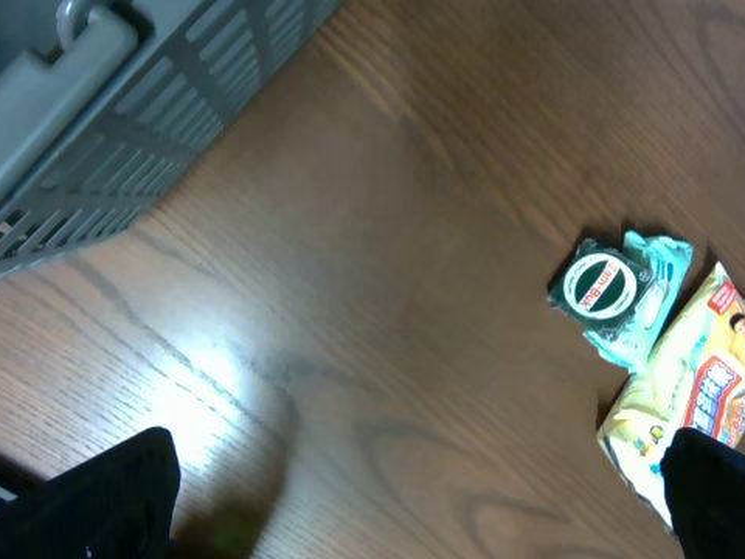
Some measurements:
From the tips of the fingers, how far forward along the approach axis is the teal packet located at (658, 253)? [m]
approximately 0.317 m
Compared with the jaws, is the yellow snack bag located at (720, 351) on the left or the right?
right
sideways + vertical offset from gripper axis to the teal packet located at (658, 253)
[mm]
right: 203 mm and down: 93 mm
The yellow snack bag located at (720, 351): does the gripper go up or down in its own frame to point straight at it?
down
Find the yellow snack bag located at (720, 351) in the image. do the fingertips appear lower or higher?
lower
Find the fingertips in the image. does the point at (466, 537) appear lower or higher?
lower
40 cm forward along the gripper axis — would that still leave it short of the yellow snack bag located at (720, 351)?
no
